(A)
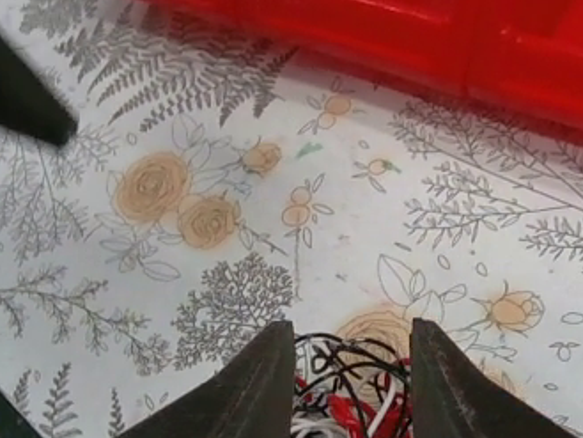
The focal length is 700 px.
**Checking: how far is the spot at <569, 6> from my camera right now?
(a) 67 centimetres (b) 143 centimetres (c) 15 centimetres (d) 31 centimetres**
(d) 31 centimetres

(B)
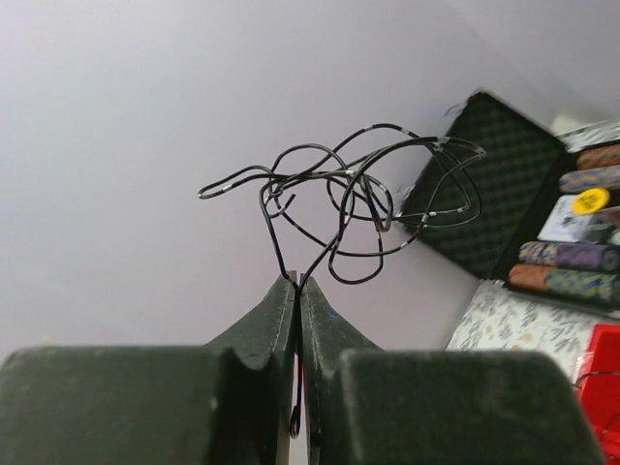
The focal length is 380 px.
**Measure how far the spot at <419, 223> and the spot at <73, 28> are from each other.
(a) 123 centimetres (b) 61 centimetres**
(b) 61 centimetres

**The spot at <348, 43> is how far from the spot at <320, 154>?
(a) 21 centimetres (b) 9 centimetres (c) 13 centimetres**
(a) 21 centimetres

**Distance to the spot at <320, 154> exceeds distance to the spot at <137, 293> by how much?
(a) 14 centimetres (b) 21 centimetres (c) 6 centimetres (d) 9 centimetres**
(d) 9 centimetres

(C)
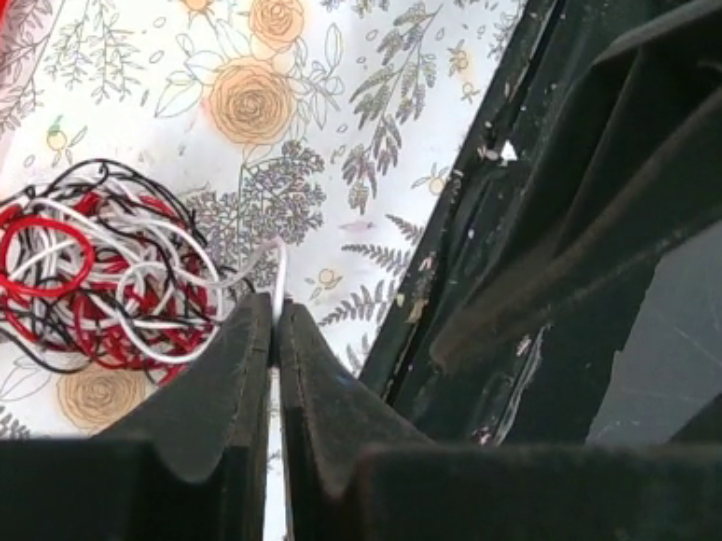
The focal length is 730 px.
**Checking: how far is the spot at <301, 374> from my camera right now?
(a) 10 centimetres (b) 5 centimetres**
(a) 10 centimetres

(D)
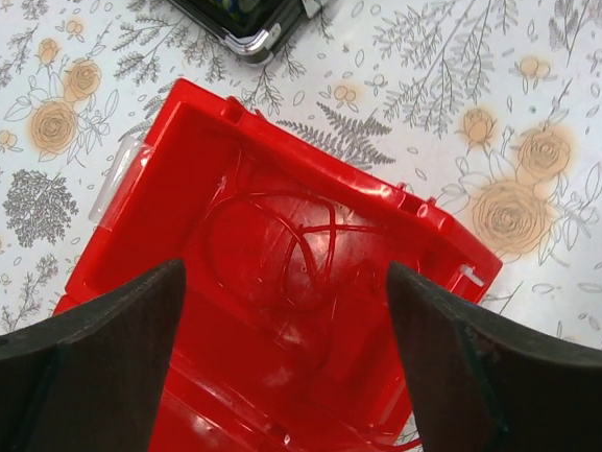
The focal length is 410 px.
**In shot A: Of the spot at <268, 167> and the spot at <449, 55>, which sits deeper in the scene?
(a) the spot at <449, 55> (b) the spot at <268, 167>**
(b) the spot at <268, 167>

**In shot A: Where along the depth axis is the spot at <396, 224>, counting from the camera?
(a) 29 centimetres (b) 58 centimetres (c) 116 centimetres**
(a) 29 centimetres

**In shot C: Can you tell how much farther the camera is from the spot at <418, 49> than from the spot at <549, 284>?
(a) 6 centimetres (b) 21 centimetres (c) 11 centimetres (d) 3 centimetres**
(b) 21 centimetres

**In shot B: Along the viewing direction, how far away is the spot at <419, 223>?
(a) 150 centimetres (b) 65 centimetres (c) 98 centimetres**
(b) 65 centimetres

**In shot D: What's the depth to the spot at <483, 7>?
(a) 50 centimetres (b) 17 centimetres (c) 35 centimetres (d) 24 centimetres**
(d) 24 centimetres

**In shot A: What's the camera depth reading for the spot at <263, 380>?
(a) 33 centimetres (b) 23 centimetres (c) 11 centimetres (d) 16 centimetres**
(c) 11 centimetres

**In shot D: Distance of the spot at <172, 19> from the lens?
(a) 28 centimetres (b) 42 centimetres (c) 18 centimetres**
(a) 28 centimetres

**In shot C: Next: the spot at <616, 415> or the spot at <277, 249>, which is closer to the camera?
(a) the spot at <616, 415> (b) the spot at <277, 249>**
(b) the spot at <277, 249>

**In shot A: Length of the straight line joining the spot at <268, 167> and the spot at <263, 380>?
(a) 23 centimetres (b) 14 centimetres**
(a) 23 centimetres

